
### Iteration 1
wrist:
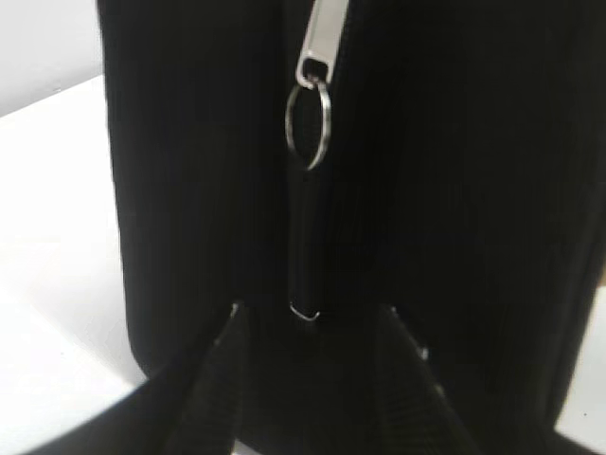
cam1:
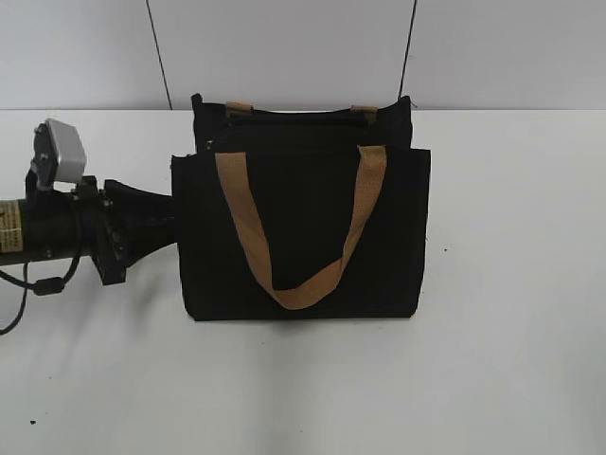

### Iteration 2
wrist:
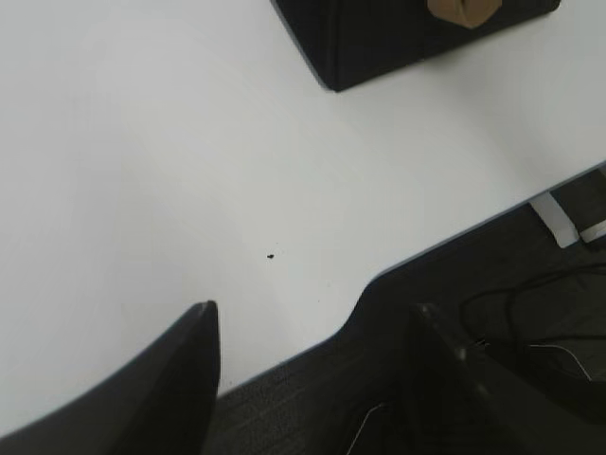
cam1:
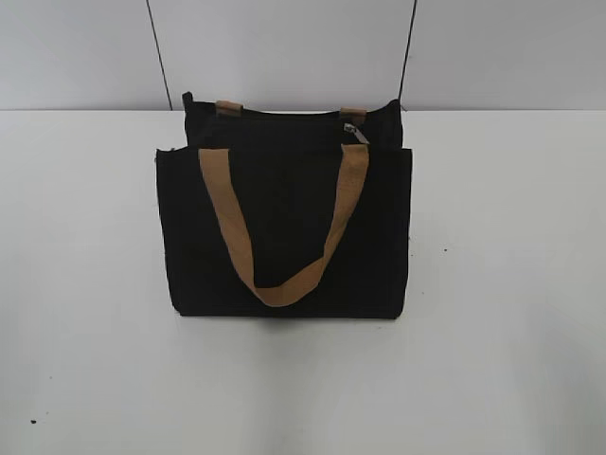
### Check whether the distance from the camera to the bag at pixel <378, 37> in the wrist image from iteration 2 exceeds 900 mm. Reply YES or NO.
NO

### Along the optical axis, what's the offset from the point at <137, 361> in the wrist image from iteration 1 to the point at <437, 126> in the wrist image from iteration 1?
approximately -80 mm

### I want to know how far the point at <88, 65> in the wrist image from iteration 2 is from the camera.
approximately 408 mm

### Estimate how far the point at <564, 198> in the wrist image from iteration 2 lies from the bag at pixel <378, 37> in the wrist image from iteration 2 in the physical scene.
approximately 1083 mm

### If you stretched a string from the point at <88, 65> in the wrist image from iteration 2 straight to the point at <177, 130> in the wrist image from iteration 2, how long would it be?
approximately 104 mm

